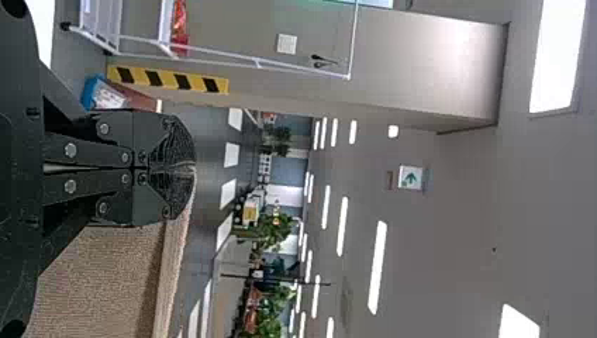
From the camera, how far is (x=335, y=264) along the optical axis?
23.029ft

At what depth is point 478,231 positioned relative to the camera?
2.230m

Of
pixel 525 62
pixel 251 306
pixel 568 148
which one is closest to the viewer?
pixel 568 148

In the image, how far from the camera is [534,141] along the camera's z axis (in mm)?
1804

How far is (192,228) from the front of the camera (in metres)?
4.597

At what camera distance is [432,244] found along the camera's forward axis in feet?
9.361

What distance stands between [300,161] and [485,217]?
1001.8 cm

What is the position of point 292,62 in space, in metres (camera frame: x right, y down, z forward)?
(-0.044, -0.708, 2.052)

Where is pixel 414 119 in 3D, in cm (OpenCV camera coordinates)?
(90.7, -38.1, 237.9)

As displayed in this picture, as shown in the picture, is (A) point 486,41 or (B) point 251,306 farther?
(B) point 251,306

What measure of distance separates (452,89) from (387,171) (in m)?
2.184

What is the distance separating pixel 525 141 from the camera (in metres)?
1.867

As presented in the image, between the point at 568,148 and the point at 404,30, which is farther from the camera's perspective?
the point at 404,30

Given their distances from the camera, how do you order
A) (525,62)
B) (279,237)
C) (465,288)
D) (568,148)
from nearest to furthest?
(568,148) < (525,62) < (465,288) < (279,237)

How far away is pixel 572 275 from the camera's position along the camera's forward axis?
149.5 centimetres

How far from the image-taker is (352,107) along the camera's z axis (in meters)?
2.230

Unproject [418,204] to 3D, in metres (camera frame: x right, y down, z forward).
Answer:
(1.270, 0.394, 3.215)

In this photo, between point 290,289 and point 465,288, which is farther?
point 290,289

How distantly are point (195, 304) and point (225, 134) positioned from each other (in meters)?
3.323

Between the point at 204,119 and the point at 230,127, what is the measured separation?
221.1 centimetres

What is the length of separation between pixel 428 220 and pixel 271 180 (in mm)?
9438

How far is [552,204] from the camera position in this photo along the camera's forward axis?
64.44 inches

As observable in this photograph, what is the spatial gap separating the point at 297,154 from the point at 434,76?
10053 mm
